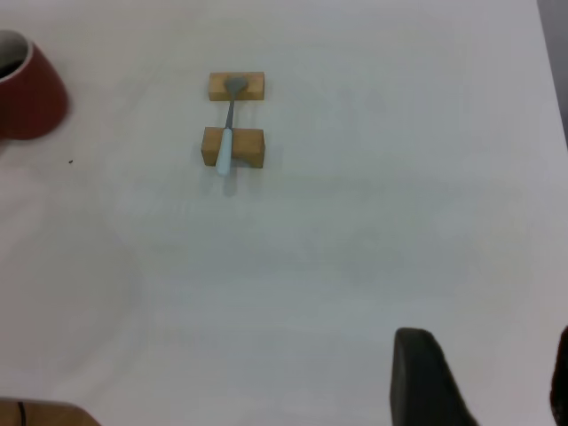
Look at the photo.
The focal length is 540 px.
Based on this photo, what's the distance between the point at [411, 306] and the point at [67, 154], in meters? Round it. Reply in plain English. The direct distance between the point at [411, 306] and the point at [67, 154] works out to 0.38 metres.
Of the point at [67, 154] and the point at [411, 306], which is a longer way from the camera? Reply in plain English. Measured from the camera, the farther of the point at [67, 154] and the point at [411, 306] is the point at [67, 154].
Is it more than 1 metre from the camera to the point at [465, 183]? Answer yes or no. No
Give me the range from the camera to the point at [428, 137]. (in meters) Round it. Reply in plain English. Judging by eye, the point at [428, 137] is 0.56 metres from the camera.
Which of the point at [564, 190] and the point at [298, 57] is at the greater distance from the camera? Reply in plain English. Of the point at [564, 190] and the point at [298, 57], the more distant from the viewpoint is the point at [298, 57].
The point at [407, 198] — depth, in meters? Round it. Reply in plain English. The distance between the lens and the point at [407, 198] is 0.53 metres.
How far is the point at [465, 183] away from the point at [407, 198], in meters? Round it. Reply in plain English. The real-world distance between the point at [465, 183] and the point at [407, 198] is approximately 0.06 metres.
